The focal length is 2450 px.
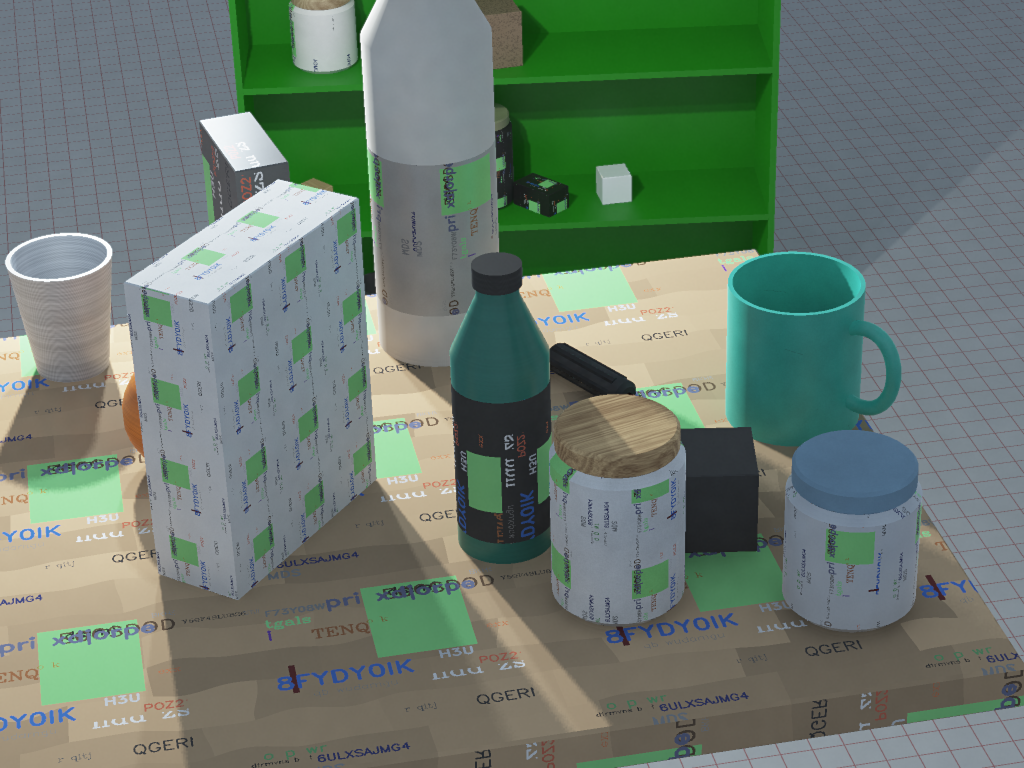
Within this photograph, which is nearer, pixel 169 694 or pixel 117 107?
pixel 169 694

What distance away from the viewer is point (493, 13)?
327.6 cm

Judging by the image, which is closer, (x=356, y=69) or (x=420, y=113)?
(x=420, y=113)

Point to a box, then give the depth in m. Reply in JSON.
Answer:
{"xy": [253, 384], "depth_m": 1.434}

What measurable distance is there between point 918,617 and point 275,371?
406 millimetres

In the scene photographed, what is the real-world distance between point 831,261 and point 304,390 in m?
0.378

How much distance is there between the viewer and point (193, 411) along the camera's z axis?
142.0 centimetres

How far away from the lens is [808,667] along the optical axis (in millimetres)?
1403

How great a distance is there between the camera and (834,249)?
380.4 cm

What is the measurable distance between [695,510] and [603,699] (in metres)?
0.160

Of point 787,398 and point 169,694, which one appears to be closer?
point 169,694

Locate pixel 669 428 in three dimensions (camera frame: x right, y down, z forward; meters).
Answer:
(0.090, 0.026, 1.407)

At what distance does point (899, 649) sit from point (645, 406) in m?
0.203

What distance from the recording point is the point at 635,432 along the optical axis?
140.4 centimetres

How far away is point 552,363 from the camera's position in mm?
1692

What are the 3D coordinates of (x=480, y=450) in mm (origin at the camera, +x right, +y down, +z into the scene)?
(-19, 40, 1465)

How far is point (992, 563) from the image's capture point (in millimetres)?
3050

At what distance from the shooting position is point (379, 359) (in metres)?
1.729
